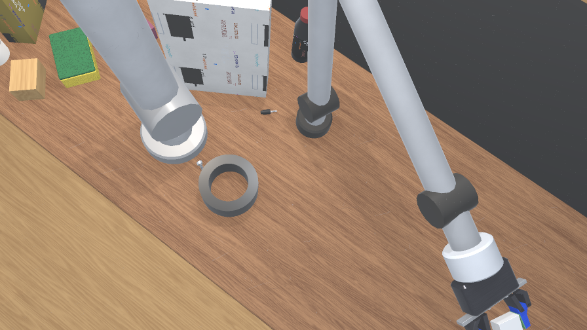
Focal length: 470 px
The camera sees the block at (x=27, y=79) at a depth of 944 mm.
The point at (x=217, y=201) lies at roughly 883 mm from the camera.
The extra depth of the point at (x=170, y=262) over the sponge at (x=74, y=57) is 583 mm.
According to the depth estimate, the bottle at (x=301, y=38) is 968 mm from the camera.
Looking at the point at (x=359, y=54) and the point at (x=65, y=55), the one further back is the point at (x=359, y=54).
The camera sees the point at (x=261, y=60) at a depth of 879 mm.
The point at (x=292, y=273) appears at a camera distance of 896 mm.
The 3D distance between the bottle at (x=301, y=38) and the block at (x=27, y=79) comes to 559 mm.
